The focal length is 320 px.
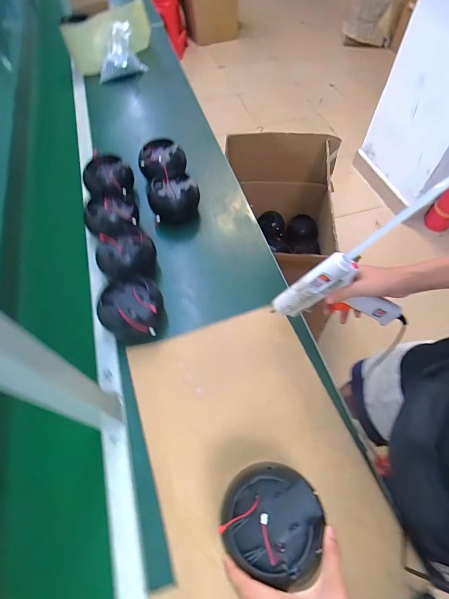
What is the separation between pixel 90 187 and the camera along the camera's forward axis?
0.822 meters

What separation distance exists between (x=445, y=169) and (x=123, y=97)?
145.5 centimetres

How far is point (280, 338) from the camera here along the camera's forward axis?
2.110 feet

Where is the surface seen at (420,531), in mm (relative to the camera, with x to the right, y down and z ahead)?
(225, 266, 362)

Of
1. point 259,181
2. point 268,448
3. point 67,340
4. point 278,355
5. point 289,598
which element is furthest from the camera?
point 259,181

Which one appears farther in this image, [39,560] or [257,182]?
[257,182]

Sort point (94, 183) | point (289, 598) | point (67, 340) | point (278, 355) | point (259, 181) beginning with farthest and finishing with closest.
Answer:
point (259, 181) → point (67, 340) → point (94, 183) → point (278, 355) → point (289, 598)

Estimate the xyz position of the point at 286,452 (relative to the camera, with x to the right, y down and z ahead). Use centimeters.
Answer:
(10.6, 26.4, 54.4)

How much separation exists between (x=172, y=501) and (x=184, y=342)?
265mm

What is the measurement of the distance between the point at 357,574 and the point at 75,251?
124.2 cm

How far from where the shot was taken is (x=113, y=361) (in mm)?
622

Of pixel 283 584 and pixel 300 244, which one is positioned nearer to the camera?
pixel 283 584

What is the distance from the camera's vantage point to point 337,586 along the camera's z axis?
331 millimetres

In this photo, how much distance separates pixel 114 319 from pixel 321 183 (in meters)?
1.097

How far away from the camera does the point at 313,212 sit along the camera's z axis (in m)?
1.461

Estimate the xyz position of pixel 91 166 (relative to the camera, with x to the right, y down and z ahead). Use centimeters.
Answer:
(-35.1, -34.9, 83.1)

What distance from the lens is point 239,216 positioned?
848mm

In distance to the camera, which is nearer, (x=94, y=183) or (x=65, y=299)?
(x=94, y=183)

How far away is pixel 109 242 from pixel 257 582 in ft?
1.999

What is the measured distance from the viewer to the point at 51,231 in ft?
3.840

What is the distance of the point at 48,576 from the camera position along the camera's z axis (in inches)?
32.10

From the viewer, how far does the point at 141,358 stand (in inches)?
24.07

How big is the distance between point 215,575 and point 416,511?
0.962ft
